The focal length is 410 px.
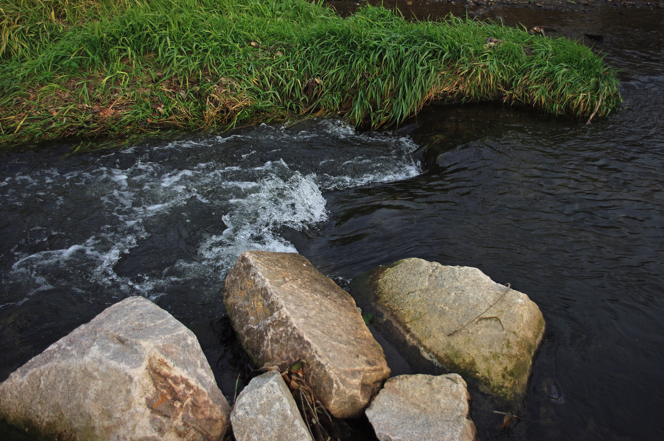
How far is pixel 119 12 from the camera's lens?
609cm

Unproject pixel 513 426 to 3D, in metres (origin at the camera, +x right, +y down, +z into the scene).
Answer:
(1.00, 1.13, 2.27)

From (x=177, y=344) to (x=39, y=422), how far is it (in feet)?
2.44

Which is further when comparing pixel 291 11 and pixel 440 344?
pixel 291 11

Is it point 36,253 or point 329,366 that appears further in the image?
point 36,253

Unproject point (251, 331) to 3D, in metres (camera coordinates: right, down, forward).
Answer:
(-0.50, 0.68, 2.53)

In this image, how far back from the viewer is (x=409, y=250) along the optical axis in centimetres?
353

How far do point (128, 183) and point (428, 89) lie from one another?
399cm

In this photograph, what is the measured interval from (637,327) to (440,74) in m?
4.14

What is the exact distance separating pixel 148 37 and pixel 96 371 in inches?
206

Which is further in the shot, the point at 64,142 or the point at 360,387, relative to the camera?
the point at 64,142

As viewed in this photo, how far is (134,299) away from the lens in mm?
2469

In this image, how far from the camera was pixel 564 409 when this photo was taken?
2.34 meters

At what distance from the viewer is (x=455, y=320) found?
2.67 meters

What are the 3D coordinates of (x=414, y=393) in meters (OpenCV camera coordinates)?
(0.46, 0.97, 2.31)

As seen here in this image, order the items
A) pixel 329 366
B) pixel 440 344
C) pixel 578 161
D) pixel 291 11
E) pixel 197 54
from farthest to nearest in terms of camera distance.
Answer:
pixel 291 11
pixel 197 54
pixel 578 161
pixel 440 344
pixel 329 366

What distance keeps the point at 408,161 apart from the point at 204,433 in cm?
377

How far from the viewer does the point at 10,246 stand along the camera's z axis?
3.52 m

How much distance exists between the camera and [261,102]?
5.68 meters

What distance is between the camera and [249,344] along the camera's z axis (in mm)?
2537

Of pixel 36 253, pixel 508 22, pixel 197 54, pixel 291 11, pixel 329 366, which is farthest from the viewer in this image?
pixel 508 22

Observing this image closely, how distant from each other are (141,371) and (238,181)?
2.69 metres

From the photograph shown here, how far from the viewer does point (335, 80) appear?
5.82 meters
